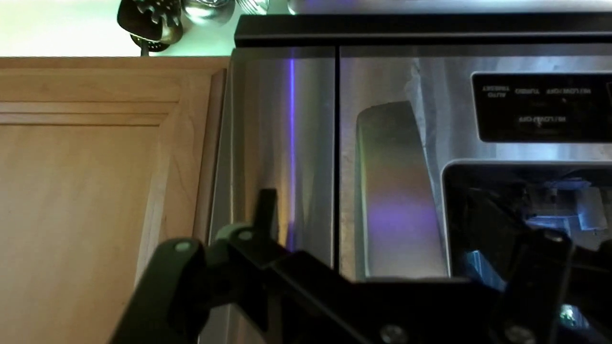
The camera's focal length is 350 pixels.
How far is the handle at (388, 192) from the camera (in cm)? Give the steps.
Physical size ≈ 4.0 cm
Edges: (360, 197), (430, 187)
Size in pixels = √((430 - 360)² + (197 - 187)²) = 71 px
Distance from the camera = focal length · physical size / size in pixels = 350 · 4.0 / 71 = 19.7 cm
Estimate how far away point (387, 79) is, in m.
0.231
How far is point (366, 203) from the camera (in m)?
0.197
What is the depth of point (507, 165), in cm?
20.8
